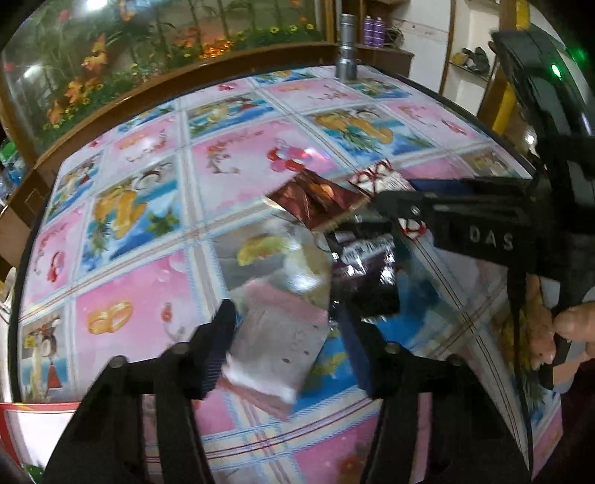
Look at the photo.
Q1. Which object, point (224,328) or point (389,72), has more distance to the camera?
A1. Point (389,72) is more distant.

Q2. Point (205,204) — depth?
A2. Point (205,204) sits about 0.183 m away.

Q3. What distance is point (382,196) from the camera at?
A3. That's 0.143 m.

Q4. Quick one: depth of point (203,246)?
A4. Approximately 0.158 m.

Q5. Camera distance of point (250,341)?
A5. 0.105 m or so.

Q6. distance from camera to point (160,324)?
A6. Around 0.126 m.

